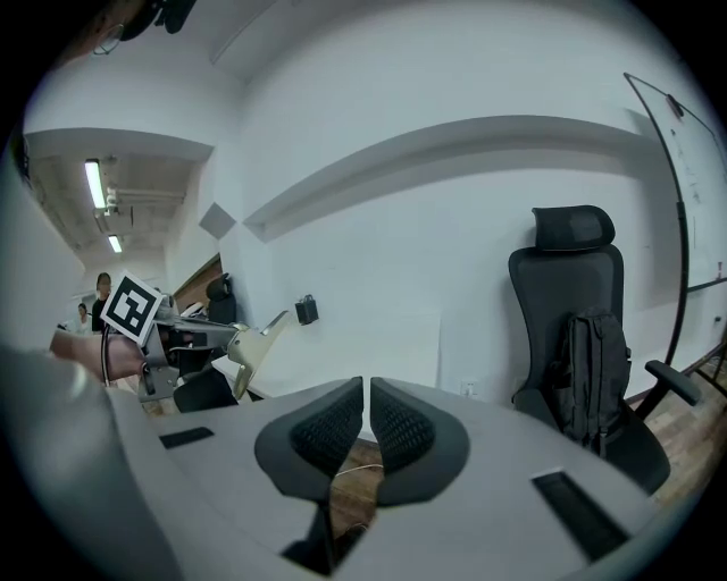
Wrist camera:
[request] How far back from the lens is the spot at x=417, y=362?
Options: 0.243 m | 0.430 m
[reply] 0.430 m
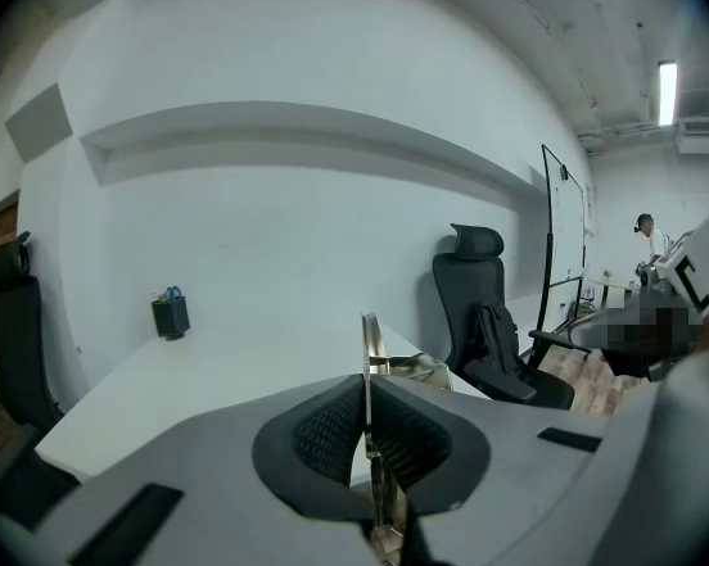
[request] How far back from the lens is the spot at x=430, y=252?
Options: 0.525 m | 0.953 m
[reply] 0.953 m
